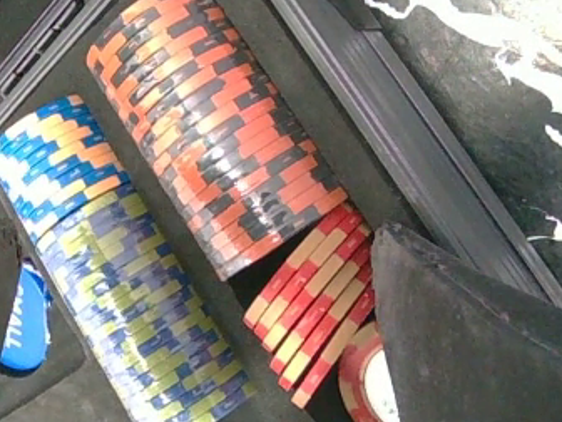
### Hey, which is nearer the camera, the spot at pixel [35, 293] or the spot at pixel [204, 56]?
The spot at pixel [204, 56] sits closer.

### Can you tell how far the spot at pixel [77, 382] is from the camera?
Somewhere near 0.209 metres.

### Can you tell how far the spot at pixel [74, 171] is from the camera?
That's 0.174 metres.

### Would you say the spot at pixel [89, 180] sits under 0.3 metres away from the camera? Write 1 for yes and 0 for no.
1

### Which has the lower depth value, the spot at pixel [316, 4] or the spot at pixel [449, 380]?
The spot at pixel [449, 380] is nearer the lens.

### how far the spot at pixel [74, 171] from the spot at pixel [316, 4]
Straight line: 0.078 metres.

